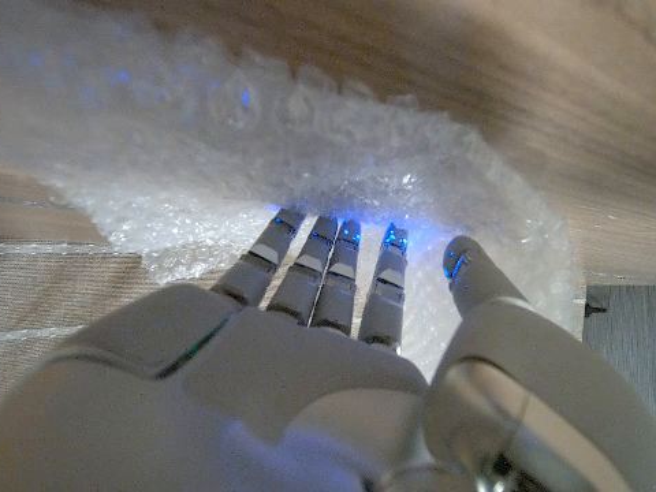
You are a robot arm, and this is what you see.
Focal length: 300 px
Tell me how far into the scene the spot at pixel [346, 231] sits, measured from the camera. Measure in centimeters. 12.3 centimeters
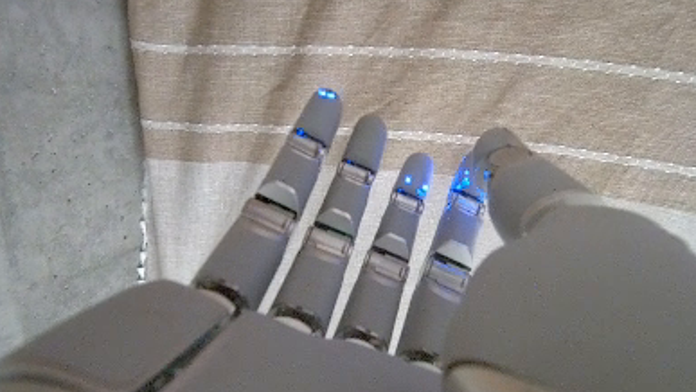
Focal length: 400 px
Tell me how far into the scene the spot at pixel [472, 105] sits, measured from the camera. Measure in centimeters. 58.3 centimeters
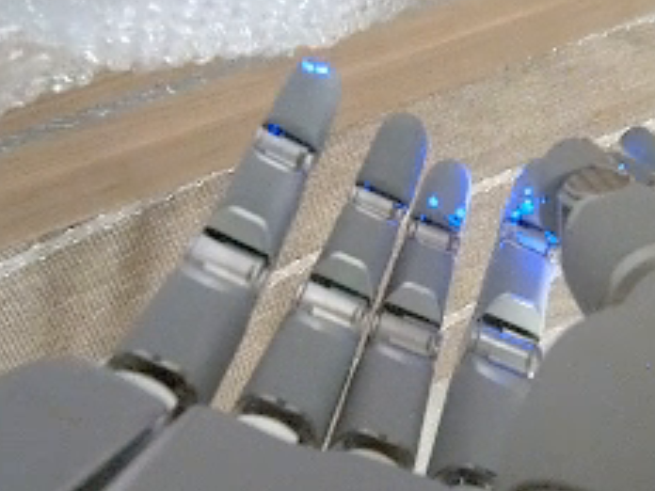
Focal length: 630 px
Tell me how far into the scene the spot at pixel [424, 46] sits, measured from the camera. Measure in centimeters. 41.9 centimeters
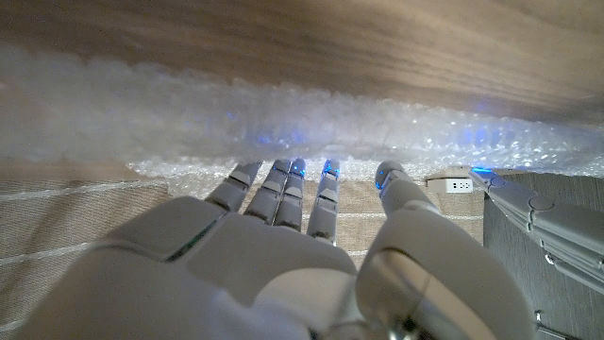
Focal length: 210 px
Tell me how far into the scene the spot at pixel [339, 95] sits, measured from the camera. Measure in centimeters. 9.3 centimeters
